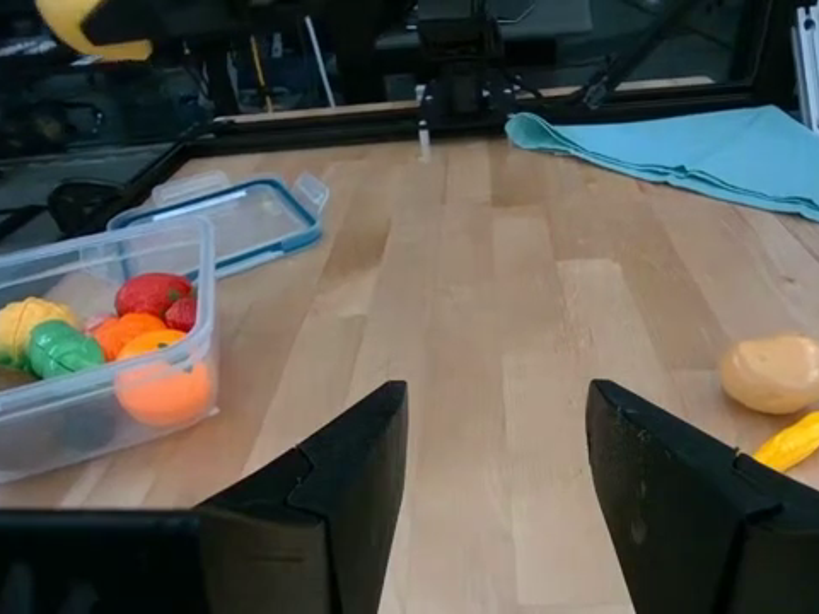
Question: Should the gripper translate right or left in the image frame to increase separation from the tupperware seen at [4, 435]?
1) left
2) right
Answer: 2

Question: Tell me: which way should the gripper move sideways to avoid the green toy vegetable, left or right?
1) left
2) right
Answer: 2

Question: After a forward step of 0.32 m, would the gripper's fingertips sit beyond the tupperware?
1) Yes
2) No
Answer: 1

